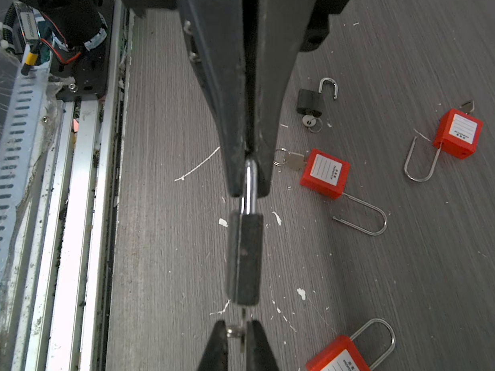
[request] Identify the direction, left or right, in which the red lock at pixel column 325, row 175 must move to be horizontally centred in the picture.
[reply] left
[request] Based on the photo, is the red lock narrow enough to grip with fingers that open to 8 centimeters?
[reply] yes
